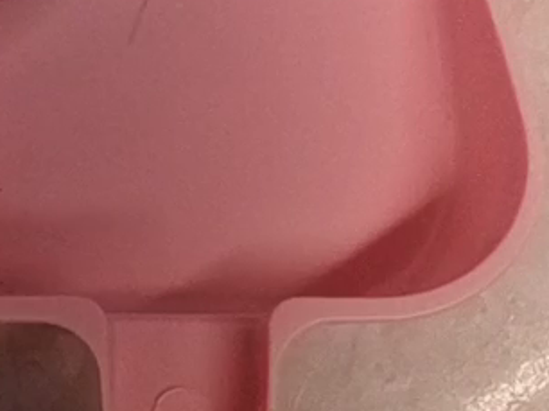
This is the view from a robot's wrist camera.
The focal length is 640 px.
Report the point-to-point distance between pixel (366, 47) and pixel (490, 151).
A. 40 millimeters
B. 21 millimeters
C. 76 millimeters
A

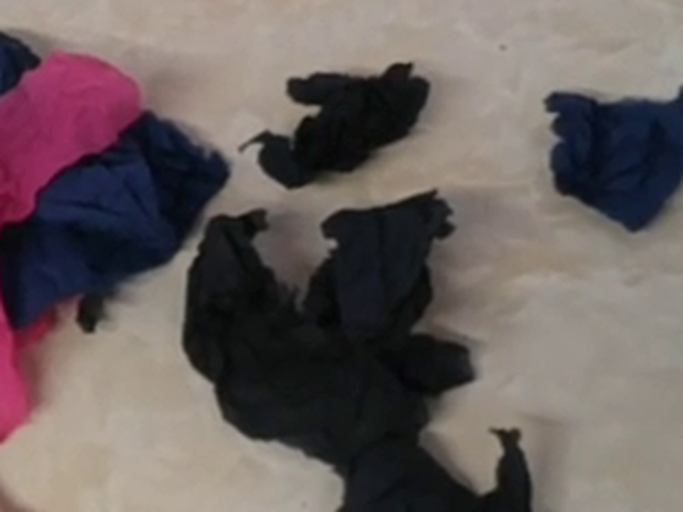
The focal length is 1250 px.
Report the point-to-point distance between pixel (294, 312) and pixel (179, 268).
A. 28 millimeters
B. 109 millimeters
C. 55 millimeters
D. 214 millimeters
C

